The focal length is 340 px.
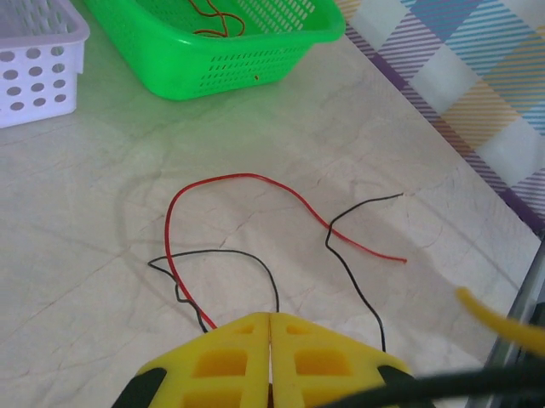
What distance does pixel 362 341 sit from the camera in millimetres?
283

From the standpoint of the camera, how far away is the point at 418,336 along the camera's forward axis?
309 millimetres

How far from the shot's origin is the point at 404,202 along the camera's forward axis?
0.409m

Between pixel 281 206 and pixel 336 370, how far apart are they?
10.08 inches

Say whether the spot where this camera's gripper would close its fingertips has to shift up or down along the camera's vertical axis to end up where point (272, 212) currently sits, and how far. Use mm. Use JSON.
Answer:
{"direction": "up", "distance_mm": 29}

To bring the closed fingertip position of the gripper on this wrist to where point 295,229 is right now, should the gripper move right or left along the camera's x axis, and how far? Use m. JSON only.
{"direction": "right", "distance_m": 0.026}

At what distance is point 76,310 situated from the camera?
0.210 metres

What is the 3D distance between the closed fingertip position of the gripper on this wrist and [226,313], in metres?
0.165

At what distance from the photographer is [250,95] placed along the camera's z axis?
0.395 m

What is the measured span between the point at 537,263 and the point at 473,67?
1.067ft

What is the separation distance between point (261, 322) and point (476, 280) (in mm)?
394

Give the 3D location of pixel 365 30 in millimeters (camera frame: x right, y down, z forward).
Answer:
(193, -345, 654)

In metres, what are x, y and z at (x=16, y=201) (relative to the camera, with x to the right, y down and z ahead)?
(-0.174, -0.003, 0.229)

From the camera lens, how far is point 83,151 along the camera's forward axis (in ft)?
0.883

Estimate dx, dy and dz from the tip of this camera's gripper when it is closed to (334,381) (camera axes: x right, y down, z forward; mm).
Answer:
(11, -3, -33)

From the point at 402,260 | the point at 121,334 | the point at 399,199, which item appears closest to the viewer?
the point at 121,334

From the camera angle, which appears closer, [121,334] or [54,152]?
[121,334]

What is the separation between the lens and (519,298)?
404 mm

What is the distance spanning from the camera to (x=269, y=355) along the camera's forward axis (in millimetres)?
68

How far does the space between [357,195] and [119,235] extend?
0.252 meters

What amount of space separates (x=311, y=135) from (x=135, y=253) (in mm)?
248

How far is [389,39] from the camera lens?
2.063 feet

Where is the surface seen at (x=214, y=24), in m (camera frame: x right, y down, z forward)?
(-0.069, -0.234, 0.429)

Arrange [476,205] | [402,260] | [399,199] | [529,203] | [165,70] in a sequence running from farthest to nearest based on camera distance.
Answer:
[529,203] > [476,205] > [399,199] > [402,260] > [165,70]

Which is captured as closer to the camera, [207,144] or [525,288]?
[207,144]

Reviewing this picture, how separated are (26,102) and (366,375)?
287 mm
